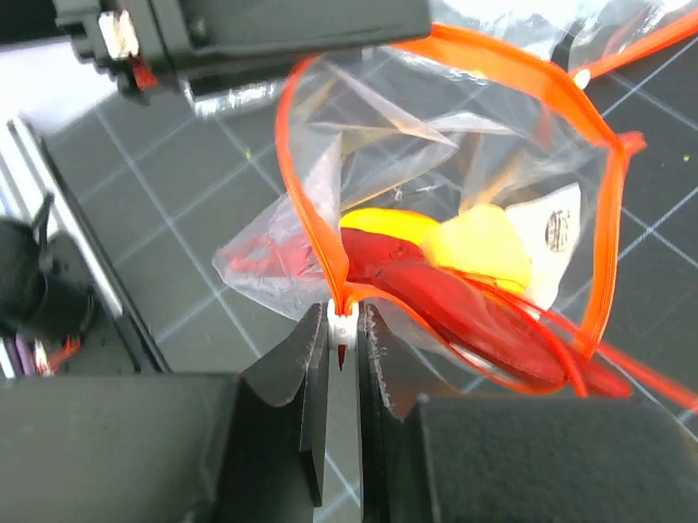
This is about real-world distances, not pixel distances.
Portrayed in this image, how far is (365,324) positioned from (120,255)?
407 mm

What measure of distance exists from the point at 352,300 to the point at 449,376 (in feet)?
0.78

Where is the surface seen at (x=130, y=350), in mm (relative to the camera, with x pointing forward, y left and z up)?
(394, 205, -83)

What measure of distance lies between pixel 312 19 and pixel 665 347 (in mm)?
348

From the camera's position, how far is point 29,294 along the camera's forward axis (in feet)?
1.09

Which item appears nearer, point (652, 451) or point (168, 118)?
point (652, 451)

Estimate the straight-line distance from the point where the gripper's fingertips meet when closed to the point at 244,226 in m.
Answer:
0.30

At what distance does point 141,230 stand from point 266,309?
0.569ft

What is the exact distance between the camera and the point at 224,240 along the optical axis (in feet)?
1.39

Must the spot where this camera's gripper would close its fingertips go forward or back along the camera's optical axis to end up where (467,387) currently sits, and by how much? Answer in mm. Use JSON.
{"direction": "forward", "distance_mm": 186}

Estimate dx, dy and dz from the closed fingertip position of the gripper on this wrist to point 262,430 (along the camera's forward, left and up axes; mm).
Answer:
(-104, 7, 0)

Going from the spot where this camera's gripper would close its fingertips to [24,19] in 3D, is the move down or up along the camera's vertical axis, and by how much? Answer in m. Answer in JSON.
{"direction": "up", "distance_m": 0.088}

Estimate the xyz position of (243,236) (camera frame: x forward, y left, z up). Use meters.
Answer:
(0.412, 0.103, 0.023)

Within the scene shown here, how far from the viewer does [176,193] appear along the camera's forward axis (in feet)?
1.50

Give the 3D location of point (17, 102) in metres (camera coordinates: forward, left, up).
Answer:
(0.537, 0.423, 0.201)

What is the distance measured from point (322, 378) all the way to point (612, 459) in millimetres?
75

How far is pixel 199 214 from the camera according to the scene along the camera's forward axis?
44.2cm

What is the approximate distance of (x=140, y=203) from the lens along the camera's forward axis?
0.46 meters

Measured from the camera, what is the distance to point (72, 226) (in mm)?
463

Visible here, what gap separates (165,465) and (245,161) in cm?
45.2

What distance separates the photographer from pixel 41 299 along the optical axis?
0.35 metres

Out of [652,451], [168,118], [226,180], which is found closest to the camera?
[652,451]

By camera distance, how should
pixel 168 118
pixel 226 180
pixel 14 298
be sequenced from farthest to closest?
pixel 168 118
pixel 226 180
pixel 14 298

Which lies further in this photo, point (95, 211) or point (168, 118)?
point (168, 118)

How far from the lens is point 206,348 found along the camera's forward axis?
387 mm

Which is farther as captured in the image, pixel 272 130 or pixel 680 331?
pixel 272 130

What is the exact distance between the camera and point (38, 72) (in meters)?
0.52
